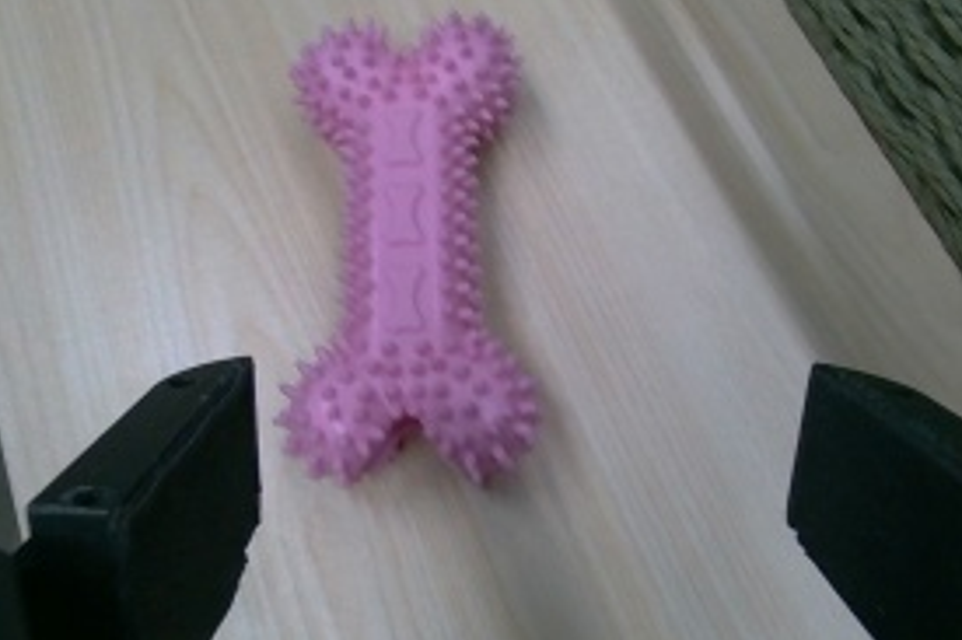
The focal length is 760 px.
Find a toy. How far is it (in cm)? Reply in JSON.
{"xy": [411, 316], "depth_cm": 16.7}
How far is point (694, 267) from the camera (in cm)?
19.5
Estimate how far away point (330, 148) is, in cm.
21.3
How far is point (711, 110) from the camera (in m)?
0.207
